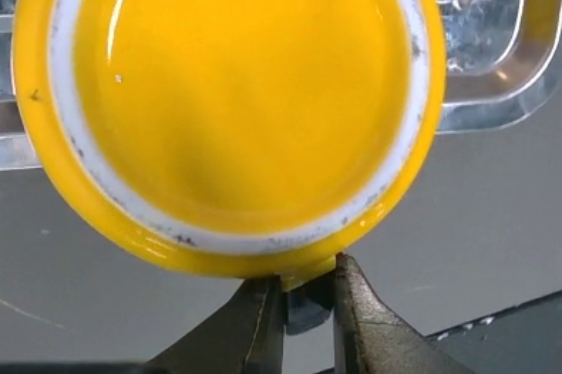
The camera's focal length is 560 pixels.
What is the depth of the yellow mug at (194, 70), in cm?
10.3
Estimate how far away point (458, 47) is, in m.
0.206
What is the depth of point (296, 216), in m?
0.108
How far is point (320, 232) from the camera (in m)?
0.109
